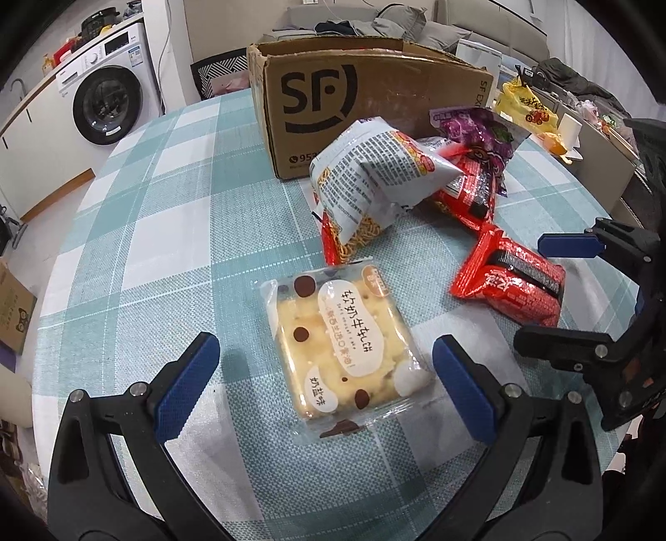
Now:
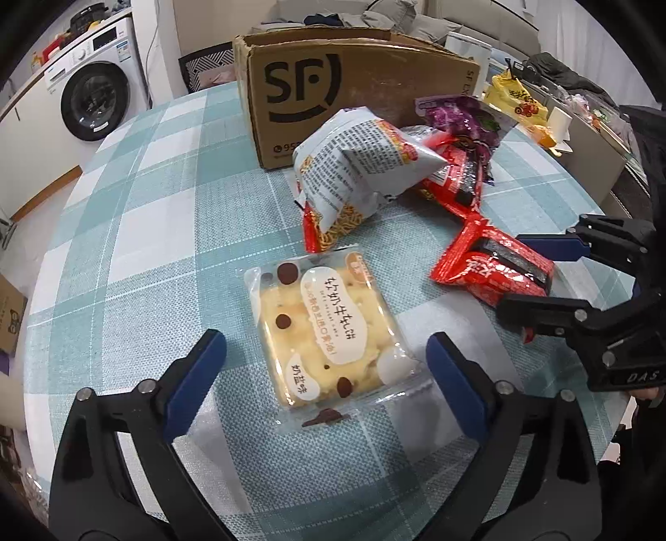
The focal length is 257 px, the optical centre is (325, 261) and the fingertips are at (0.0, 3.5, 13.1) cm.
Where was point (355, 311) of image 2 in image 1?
[372, 324]
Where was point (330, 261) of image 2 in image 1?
[346, 273]
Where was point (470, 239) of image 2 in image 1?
[486, 252]
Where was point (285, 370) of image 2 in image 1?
[304, 382]
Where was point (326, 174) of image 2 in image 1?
[344, 187]
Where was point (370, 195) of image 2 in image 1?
[387, 206]
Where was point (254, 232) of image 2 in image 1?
[270, 243]
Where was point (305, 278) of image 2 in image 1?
[322, 291]
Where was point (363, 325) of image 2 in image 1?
[380, 338]
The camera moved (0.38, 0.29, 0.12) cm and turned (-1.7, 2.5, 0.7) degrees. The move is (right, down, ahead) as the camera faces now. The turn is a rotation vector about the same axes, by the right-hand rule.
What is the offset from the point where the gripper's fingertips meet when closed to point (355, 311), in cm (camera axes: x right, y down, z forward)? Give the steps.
Same point in image 1: (372, 324)
Lens distortion: small
With the camera's turn undone = (372, 324) rotated by (1.7, -2.5, -0.7) degrees = (361, 315)
Disparity in x = 361 − 355 = 6 px, too small to triangulate
Depth by eye ≈ 13.1 cm
Right of the camera = (x − centre x) × depth ÷ focal length = (355 − 325) × 13.1 ÷ 257 = 1.5 cm
Down from the camera = (y − centre y) × depth ÷ focal length = (311 − 261) × 13.1 ÷ 257 = 2.5 cm
From the fingertips = (right, down, depth) − fingertips = (1.5, 2.5, 13.1) − (0.0, 3.5, 13.1) = (1.5, -1.0, 0.0) cm
Is that point where the fingertips would close? yes
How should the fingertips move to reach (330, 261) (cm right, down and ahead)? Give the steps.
Same point in image 1: (346, 273)
Lens distortion: small
With the camera's turn undone = (346, 273) rotated by (1.7, -2.5, -0.7) degrees = (335, 265)
Disparity in x = 335 − 330 = 5 px, too small to triangulate
Depth by eye ≈ 15.3 cm
Right of the camera = (x − centre x) × depth ÷ focal length = (330 − 325) × 15.3 ÷ 257 = 0.3 cm
Down from the camera = (y − centre y) × depth ÷ focal length = (261 − 261) × 15.3 ÷ 257 = 0.0 cm
From the fingertips = (right, down, depth) − fingertips = (0.3, 0.0, 15.3) − (0.0, 3.5, 13.1) = (0.3, -3.5, 2.2) cm
Is that point where the fingertips would close? no
